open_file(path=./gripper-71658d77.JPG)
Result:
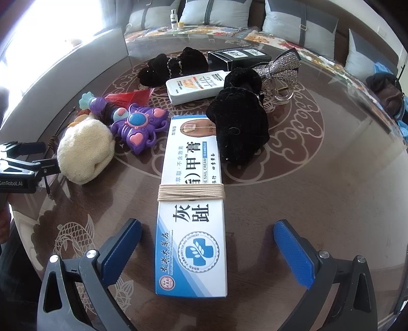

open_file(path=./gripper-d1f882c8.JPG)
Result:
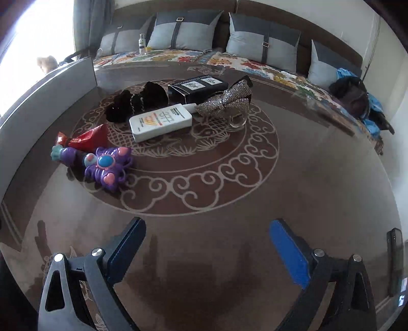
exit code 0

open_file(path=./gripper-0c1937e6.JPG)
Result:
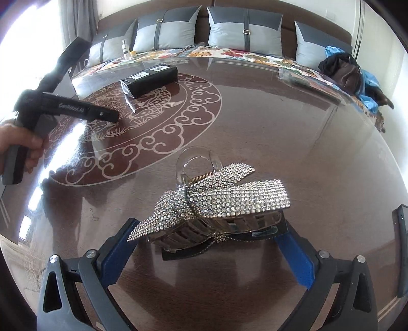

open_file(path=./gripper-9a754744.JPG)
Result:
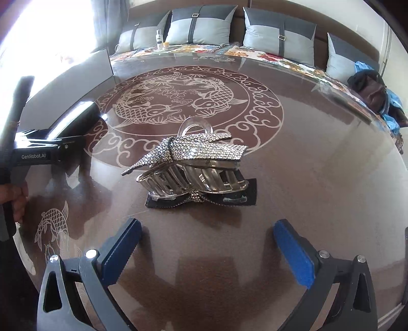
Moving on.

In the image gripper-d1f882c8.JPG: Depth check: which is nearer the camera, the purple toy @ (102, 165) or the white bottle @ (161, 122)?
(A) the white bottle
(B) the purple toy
(B) the purple toy
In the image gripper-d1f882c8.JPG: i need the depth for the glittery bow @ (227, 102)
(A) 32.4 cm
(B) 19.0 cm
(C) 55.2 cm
(B) 19.0 cm
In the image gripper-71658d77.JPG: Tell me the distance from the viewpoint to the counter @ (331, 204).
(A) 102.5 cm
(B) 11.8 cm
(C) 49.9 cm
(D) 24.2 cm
(B) 11.8 cm
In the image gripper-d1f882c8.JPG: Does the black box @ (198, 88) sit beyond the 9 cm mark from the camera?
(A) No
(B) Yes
(B) Yes
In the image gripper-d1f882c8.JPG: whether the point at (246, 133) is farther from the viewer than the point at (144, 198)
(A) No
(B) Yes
(B) Yes
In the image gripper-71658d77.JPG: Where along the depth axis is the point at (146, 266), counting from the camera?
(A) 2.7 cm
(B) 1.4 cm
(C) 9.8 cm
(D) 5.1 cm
(C) 9.8 cm
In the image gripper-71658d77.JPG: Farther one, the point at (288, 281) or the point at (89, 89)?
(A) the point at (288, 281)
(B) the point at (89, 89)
(B) the point at (89, 89)
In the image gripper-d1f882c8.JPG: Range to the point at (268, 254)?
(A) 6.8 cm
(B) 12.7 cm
(B) 12.7 cm
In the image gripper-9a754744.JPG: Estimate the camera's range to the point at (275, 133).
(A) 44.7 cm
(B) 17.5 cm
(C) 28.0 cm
(B) 17.5 cm
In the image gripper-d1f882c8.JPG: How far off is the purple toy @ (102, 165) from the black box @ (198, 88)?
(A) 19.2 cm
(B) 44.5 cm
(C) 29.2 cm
(A) 19.2 cm
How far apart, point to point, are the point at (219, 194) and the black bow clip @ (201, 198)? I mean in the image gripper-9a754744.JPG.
1.4 cm
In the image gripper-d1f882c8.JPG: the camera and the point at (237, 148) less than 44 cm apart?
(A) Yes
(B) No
(A) Yes
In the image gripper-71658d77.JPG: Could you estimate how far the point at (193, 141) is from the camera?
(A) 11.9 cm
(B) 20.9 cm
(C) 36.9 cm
(A) 11.9 cm
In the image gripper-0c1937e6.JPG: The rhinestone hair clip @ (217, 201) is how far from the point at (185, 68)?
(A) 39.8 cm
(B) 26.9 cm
(A) 39.8 cm
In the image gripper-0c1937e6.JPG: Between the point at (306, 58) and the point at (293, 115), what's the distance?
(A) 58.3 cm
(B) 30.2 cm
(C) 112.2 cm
(C) 112.2 cm
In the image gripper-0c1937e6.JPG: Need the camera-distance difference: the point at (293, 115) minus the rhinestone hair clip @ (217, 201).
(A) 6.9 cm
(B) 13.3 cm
(B) 13.3 cm
